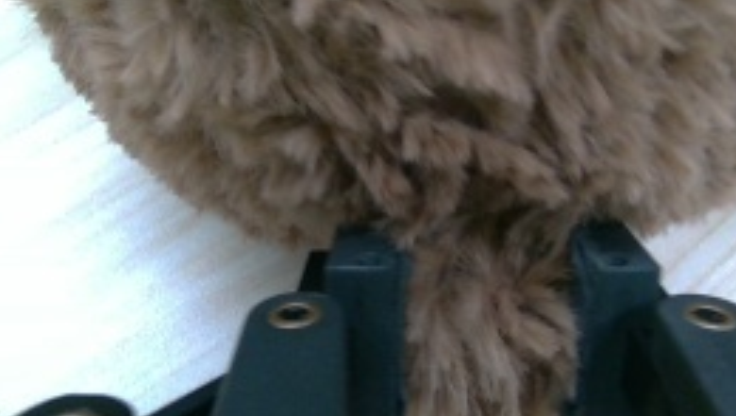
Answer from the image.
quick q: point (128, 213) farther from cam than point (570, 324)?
yes

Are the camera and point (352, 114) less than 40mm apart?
no

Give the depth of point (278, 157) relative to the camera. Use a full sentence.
The camera depth at point (278, 157) is 87mm.

